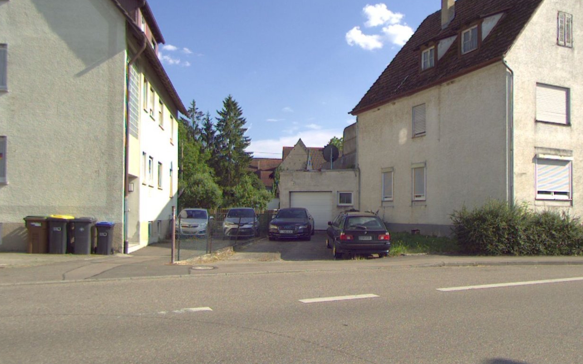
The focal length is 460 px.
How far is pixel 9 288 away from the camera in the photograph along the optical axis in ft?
26.3

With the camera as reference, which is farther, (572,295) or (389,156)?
(389,156)

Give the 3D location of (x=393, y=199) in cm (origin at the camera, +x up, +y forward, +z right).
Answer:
(-80, 2207, 492)

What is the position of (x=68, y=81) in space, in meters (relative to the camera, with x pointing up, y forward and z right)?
(2.93, 14.53, -6.79)

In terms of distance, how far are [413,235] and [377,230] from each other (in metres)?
4.20

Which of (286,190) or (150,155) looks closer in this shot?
(150,155)

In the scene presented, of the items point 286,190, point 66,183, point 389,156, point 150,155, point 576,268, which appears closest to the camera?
point 576,268

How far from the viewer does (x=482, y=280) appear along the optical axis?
9221mm

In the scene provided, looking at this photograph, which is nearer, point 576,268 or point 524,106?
point 576,268

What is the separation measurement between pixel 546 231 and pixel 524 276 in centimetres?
607

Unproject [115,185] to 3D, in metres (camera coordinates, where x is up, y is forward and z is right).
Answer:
(-0.11, 14.53, -5.44)

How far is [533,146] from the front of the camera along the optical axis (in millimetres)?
17053

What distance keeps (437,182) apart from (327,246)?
5606mm

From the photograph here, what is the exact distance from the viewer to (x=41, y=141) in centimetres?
1436

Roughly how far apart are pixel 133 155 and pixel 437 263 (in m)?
11.0

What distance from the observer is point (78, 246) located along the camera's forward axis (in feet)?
45.1

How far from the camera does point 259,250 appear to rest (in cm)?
1587

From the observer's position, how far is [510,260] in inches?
506

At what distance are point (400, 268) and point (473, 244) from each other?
5001mm

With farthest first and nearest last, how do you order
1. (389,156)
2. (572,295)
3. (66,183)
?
(389,156), (66,183), (572,295)

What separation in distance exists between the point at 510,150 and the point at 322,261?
8.73 m

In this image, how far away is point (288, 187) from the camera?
26215mm

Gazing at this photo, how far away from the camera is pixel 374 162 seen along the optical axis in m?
23.8
